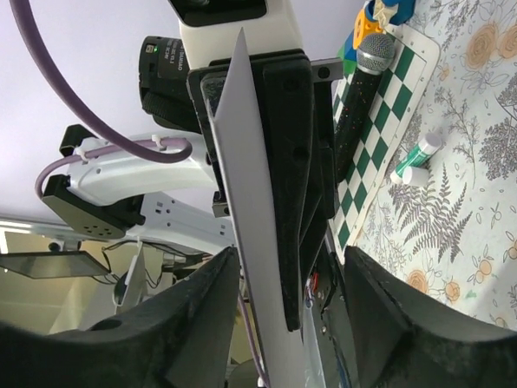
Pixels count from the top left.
In the pointing direction, the distance still to close between the jaws and the green glue stick at 428,145 is 20.1 cm.
The side of the gripper that the green glue stick at 428,145 is on is the right.
